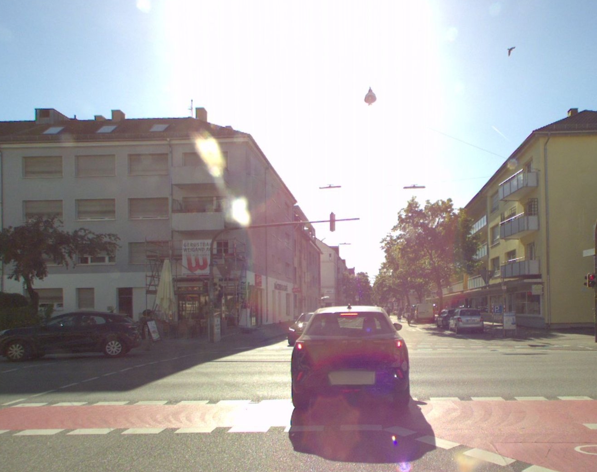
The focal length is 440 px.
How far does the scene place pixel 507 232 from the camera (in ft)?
95.3

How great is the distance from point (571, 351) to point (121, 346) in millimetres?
14963

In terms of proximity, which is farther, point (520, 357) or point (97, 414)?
point (520, 357)

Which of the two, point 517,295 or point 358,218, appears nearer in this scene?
point 358,218

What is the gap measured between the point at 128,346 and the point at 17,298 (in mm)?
15398

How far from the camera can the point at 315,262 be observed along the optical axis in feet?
202

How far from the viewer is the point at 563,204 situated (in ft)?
85.1

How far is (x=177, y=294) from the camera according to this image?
89.7 feet

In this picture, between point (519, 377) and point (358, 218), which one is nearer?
point (519, 377)

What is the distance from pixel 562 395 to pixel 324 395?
12.9ft

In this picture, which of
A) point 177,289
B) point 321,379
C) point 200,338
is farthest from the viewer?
point 177,289

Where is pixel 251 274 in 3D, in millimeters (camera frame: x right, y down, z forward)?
(-2873, 2586, 29457)

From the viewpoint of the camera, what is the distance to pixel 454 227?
3271 cm

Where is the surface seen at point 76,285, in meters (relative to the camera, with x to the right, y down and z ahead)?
(-13.82, 3.35, 30.26)

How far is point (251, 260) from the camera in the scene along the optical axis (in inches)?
1169

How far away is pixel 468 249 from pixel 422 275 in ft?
14.2

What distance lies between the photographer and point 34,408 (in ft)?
24.3

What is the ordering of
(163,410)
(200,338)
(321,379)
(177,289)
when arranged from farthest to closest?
(177,289) → (200,338) → (163,410) → (321,379)

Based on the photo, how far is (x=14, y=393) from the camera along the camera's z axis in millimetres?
8988

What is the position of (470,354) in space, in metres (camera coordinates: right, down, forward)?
(5.22, 3.50, 12.42)

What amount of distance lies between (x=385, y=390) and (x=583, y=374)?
5053 millimetres

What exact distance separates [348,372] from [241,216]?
937 inches

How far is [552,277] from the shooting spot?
83.2ft
